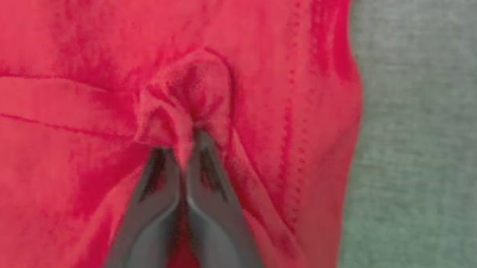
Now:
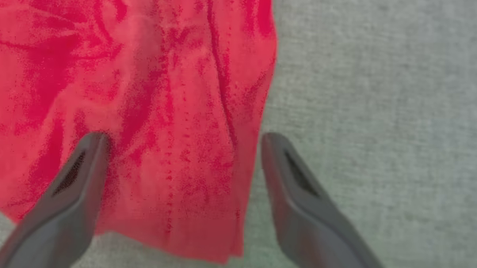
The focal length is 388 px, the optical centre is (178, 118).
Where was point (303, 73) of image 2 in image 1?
[407, 115]
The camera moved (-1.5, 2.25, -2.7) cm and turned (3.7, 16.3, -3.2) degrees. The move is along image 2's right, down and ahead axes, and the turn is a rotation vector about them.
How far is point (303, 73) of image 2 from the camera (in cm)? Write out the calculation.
Same point in image 1: (407, 115)
Lens distortion: small
Without the rotation = (407, 115) rotated by (-3.7, -16.3, 3.2) degrees = (276, 148)
Shift in y = 148 - 73 = 75 px
Pixels from centre = 148 - 118 = 30 px
Depth = (focal length * move down - pixels from centre * move ahead) / shift = (388 * 2.25 - 30 * (-2.7)) / 75 = (873 - (-81)) / 75 = 954 / 75 = 12.7 cm
